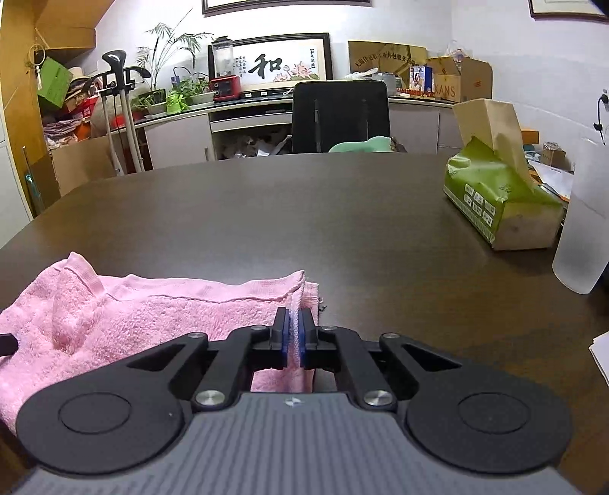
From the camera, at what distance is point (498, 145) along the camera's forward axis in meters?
0.23

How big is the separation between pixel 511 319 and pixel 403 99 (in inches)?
56.54

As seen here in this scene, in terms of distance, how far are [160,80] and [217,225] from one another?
6.321 feet

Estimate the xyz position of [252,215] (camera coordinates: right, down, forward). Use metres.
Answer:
(-0.050, -0.038, 0.317)

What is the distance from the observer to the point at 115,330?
152mm

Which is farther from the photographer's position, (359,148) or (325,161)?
(359,148)

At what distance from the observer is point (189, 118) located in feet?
4.43

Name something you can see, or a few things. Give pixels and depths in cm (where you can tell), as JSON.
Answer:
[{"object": "black chair", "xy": [340, 114], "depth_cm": 117.9}, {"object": "frosted plastic cup", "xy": [582, 236]}, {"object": "green tissue pack", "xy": [495, 205], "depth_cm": 21.6}]

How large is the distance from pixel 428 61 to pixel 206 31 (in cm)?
156.0

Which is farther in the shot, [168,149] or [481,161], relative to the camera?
[168,149]

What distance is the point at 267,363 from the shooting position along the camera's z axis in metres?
0.09

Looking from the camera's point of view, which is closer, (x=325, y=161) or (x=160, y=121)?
(x=325, y=161)

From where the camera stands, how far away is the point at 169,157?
146.0 centimetres

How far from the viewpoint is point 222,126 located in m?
1.40

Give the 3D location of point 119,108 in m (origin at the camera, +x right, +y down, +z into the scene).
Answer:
(-1.158, -0.915, 1.411)

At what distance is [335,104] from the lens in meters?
1.16

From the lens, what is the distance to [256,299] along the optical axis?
18.2 cm

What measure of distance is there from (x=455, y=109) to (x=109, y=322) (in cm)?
41.0
